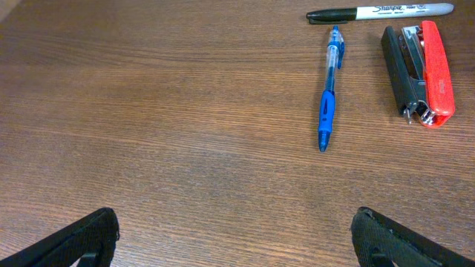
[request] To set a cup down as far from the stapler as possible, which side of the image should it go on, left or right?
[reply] left
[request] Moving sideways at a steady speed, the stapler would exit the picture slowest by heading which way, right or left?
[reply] left
